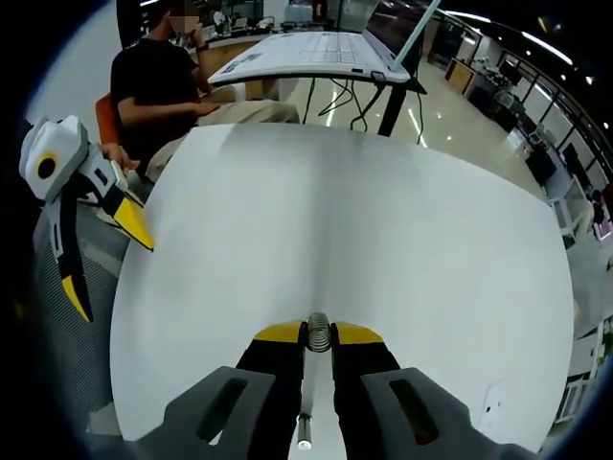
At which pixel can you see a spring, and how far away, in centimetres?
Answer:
(318,331), 11 centimetres
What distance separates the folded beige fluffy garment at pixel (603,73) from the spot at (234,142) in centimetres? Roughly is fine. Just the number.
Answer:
folded beige fluffy garment not visible
